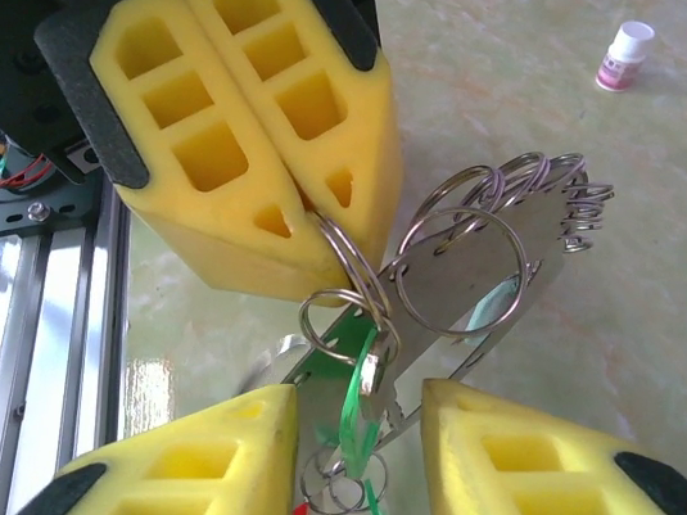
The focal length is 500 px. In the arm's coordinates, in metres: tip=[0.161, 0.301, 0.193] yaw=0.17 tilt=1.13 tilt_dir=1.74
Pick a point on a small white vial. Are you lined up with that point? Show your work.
Small white vial: at (627, 52)
Where the gripper would land if lowered vertically: (359, 406)
Error right in the image ≈ 0.219 m
Error up in the image ≈ 0.316 m
Image right, in the arm's axes = (cos(yaw), sin(yaw)) = (cos(0.17), sin(0.17)) = (0.986, 0.169)
Image up, in the arm's axes = (-sin(yaw), cos(yaw)) = (-0.169, 0.986)
Move = error right × image right + error up × image up = 0.219 × (0.986, 0.169) + 0.316 × (-0.169, 0.986) = (0.163, 0.349) m
New position = tip + move = (0.161, 0.301) + (0.163, 0.349) = (0.324, 0.650) m
Distance to move = √(0.163² + 0.349²) = 0.385 m
Lined up (within 0.02 m)? 0.385 ≥ 0.02, so no
